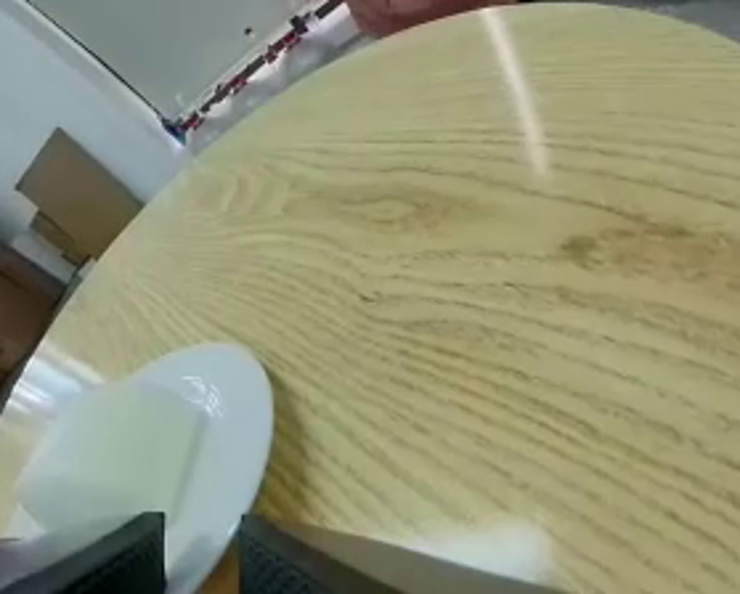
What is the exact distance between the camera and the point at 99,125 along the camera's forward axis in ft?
5.54

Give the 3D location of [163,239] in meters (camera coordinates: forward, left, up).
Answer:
(0.299, 0.165, 0.050)

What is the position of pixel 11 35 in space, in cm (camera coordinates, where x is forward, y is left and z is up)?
(123.0, 155.2, 135.3)

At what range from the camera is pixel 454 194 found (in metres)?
0.16

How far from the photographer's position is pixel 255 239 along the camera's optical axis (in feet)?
0.71

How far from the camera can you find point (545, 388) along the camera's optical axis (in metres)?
0.10

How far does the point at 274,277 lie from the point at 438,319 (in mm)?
87

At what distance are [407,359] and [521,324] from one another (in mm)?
33

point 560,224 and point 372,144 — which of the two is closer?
point 560,224

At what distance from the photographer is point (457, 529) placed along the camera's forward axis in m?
0.09

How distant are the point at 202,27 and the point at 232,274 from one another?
199.6cm

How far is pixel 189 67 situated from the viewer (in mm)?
1730

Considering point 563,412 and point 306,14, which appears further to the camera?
point 306,14

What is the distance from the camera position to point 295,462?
117 mm

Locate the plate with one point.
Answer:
[197,433]

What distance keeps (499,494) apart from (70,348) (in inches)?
13.08

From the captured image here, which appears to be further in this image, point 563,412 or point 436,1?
point 436,1

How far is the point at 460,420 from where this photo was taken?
0.11m
